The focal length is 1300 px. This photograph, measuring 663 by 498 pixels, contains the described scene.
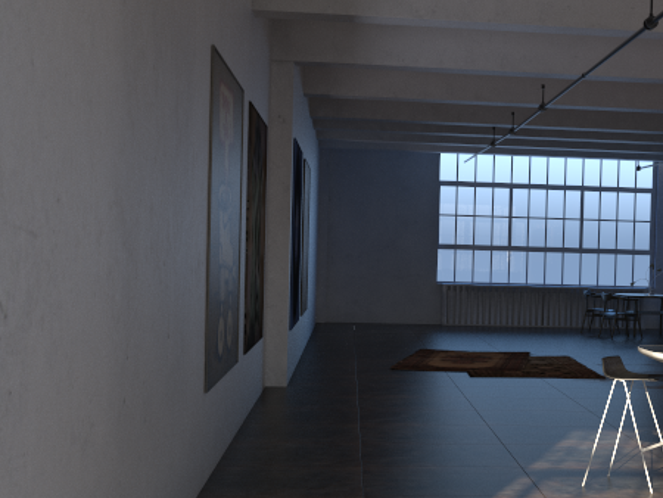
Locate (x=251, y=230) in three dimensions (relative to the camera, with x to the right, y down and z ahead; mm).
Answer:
(-681, -156, 11635)

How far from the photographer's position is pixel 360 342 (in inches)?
838

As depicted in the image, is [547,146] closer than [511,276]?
Yes

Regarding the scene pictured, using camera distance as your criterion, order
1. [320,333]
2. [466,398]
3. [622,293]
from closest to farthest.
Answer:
[466,398] < [320,333] < [622,293]

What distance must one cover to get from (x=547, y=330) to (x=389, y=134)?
5.25 m

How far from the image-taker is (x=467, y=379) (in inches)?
602

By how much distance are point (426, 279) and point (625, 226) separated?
14.4ft

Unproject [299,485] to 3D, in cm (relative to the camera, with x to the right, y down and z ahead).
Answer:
(-19, 148, 824)

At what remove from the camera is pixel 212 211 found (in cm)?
838

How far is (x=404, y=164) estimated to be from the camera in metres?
27.2

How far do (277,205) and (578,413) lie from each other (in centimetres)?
410

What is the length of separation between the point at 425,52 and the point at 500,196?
44.2 feet

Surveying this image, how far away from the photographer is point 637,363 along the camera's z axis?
59.1 ft

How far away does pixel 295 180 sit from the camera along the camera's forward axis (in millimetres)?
14991

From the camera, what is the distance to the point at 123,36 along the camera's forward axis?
509 centimetres

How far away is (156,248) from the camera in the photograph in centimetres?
606

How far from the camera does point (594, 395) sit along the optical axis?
13662mm

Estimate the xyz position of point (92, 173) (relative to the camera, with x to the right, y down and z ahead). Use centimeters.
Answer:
(-78, -25, 455)

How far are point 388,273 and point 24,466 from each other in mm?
23604

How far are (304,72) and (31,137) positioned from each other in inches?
530

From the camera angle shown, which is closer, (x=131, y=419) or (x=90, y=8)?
(x=90, y=8)

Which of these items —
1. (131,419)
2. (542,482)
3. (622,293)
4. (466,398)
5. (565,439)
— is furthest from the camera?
(622,293)

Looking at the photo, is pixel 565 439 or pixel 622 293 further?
pixel 622 293
